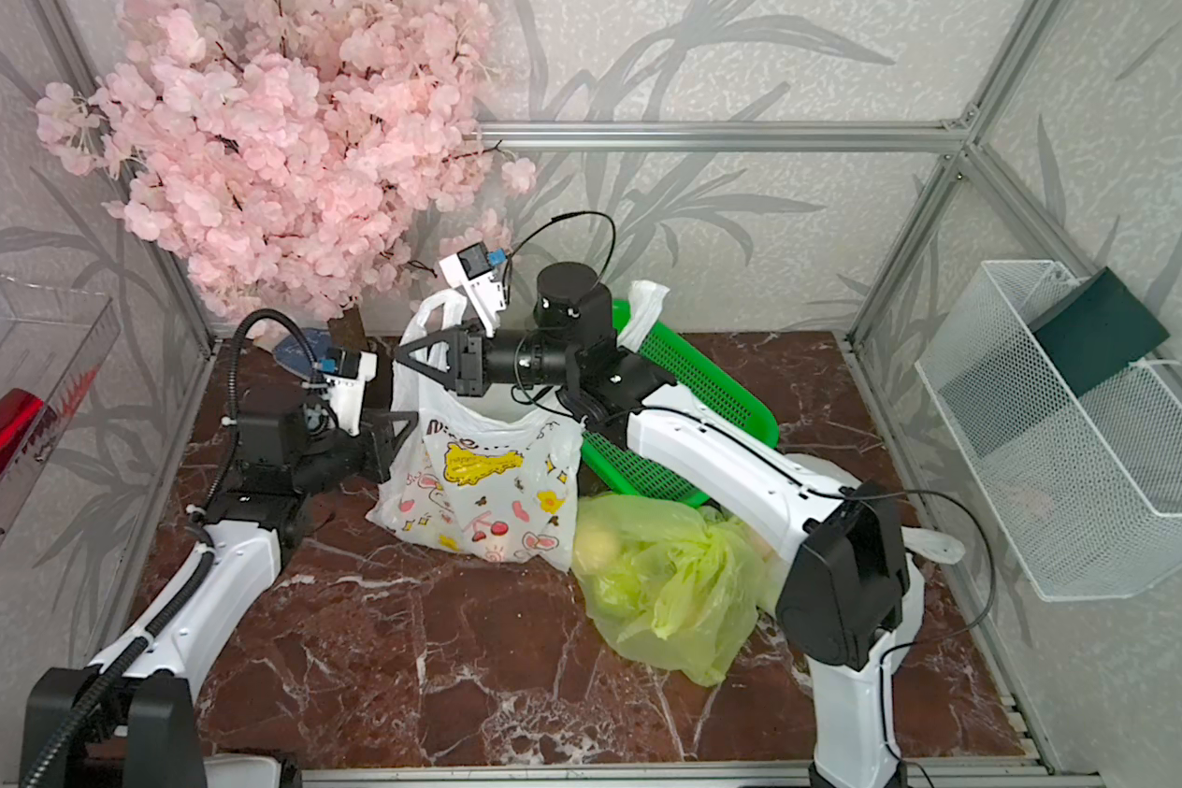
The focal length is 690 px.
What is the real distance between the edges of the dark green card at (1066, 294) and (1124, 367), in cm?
9.7
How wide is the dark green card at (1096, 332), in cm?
12.0
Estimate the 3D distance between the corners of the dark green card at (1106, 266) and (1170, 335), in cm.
9.5
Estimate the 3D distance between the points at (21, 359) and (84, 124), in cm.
27.3
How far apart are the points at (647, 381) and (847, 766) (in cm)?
39.4
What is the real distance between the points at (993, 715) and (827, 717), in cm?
38.2
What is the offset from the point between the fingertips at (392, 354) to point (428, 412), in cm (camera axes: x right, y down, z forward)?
3.4, 6.2, 4.1
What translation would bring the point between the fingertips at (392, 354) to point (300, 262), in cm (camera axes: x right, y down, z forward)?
-12.5, -11.6, 9.8
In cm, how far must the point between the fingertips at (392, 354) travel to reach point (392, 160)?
21.2
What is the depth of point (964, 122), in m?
0.95
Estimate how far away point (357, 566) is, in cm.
95.4
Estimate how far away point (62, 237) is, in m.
0.89
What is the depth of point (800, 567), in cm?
50.4
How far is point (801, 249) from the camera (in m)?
1.14
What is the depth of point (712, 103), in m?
0.95
